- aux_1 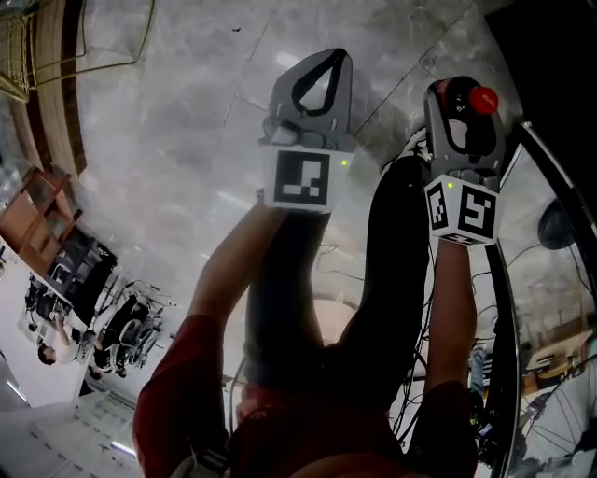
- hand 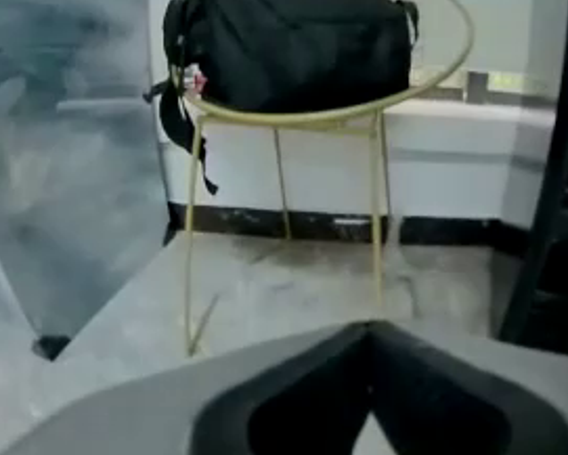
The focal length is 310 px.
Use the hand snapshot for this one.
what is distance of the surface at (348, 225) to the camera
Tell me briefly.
Depth: 88.3 cm.
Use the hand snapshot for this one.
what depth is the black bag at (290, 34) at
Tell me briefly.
33.8 cm from the camera.
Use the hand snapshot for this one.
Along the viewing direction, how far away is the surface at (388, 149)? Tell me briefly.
Maybe 75.2 cm.
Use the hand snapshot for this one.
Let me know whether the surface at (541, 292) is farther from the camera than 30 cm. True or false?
true
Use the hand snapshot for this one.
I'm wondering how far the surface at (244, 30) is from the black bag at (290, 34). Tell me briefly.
Around 5.7 cm, point to point.
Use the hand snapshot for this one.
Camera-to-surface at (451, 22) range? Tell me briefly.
Around 70.7 cm.
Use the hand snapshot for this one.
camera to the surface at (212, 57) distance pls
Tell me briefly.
Somewhere near 35.4 cm.
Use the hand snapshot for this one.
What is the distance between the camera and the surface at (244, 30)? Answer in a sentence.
I'd estimate 32.4 cm.
